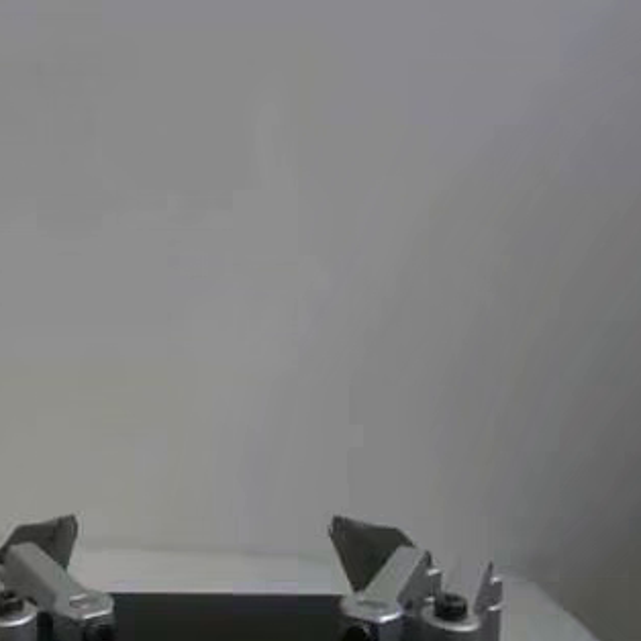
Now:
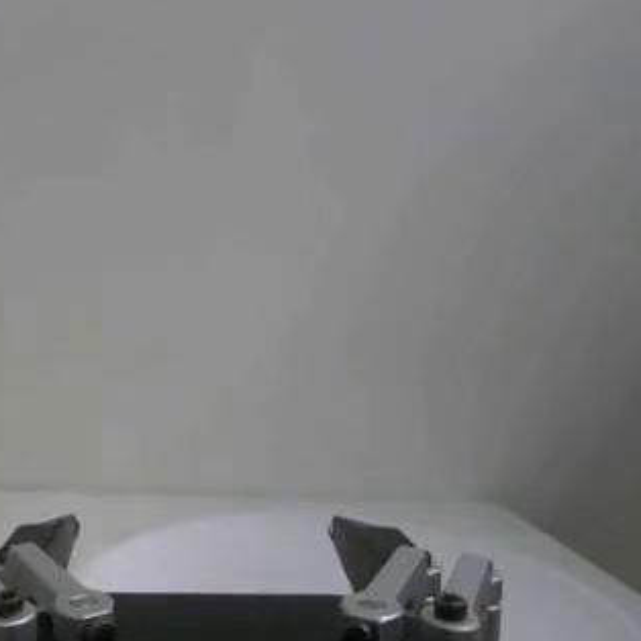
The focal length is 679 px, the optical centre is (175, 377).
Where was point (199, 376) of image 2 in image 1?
[189, 420]
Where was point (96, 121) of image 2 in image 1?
[82, 148]
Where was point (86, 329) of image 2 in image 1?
[70, 368]
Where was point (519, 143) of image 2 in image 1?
[543, 169]
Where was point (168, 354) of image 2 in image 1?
[156, 395]
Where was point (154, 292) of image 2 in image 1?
[141, 330]
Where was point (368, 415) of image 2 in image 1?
[373, 465]
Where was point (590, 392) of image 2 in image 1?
[625, 445]
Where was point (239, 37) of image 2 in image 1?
[234, 57]
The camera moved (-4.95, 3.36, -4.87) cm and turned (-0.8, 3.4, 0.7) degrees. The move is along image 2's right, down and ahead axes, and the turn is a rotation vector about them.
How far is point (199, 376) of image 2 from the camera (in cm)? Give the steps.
In image 1: (189, 420)
Lens distortion: small
With the camera's turn undone = (189, 420) rotated by (0.8, -3.4, -0.7) degrees = (149, 411)
Shift in x = 149 - 199 = -50 px
Pixels from centre = 149 - 175 = -26 px
Depth = (focal length · move right - pixels from centre · move ahead) / shift = (679 · (-4.95) - (-26) · (-4.87)) / (-50) = (-3361.05 - 126.62) / (-50) = -3487.67 / (-50) = 69.8 cm
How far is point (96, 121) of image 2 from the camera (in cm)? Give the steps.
In image 1: (82, 148)
Lens distortion: small
With the camera's turn undone = (82, 148) rotated by (0.8, -3.4, -0.7) degrees = (37, 136)
Shift in x = 37 - 96 = -59 px
Pixels from centre = 37 - 175 = -138 px
Depth = (focal length · move right - pixels from centre · move ahead) / shift = (679 · (-4.95) - (-138) · (-4.87)) / (-59) = (-3361.05 - 672.06) / (-59) = -4033.11 / (-59) = 68.4 cm
